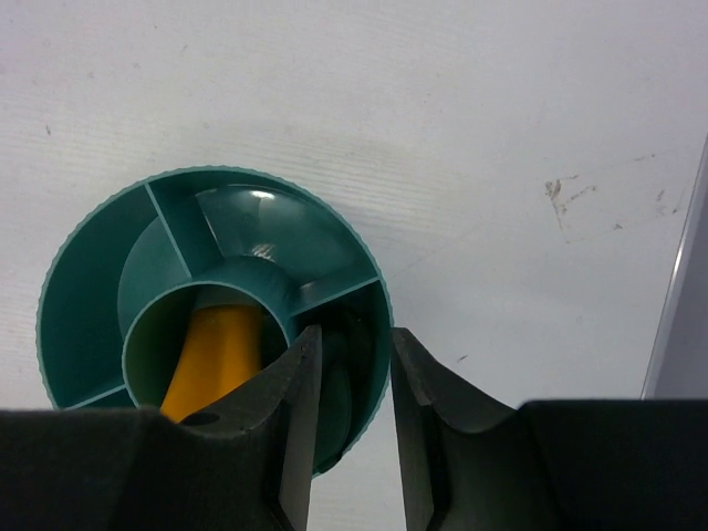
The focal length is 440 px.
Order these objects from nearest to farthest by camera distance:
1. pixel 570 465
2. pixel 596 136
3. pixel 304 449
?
pixel 570 465
pixel 304 449
pixel 596 136

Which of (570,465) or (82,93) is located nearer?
(570,465)

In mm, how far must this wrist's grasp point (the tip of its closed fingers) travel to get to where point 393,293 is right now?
138

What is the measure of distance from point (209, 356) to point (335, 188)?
0.440ft

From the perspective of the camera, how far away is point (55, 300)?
7.04 inches

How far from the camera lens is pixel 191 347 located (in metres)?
0.186

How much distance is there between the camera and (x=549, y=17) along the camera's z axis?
0.897ft

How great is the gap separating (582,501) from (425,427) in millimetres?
41

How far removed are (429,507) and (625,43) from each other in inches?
12.84

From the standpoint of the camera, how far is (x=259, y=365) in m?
0.187

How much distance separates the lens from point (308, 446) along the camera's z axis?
0.105 meters

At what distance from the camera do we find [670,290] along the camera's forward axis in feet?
1.017

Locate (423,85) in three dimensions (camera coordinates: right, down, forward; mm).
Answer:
(40, -114, 270)

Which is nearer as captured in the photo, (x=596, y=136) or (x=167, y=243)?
(x=167, y=243)

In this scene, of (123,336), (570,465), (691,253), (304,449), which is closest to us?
(570,465)

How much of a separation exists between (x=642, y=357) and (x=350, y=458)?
221mm

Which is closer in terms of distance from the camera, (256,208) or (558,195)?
(256,208)

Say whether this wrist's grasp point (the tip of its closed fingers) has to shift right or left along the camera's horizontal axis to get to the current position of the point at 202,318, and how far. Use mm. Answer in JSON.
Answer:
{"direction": "left", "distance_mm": 72}

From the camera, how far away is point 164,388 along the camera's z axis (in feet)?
0.577

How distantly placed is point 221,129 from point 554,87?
8.38 inches

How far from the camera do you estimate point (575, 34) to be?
0.277m

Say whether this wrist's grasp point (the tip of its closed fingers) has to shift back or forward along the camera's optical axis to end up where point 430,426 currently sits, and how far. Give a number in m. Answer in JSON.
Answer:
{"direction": "back", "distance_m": 0.080}

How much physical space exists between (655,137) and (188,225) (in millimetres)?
302

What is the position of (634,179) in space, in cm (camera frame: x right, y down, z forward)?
(18.7, -6.1, 29.4)

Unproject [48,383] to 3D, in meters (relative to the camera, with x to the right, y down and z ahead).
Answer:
(-0.128, 0.047, 0.176)

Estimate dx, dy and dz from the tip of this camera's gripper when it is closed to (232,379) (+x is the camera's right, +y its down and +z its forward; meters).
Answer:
(-0.048, 0.021, 0.023)

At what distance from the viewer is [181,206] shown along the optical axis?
0.199 m
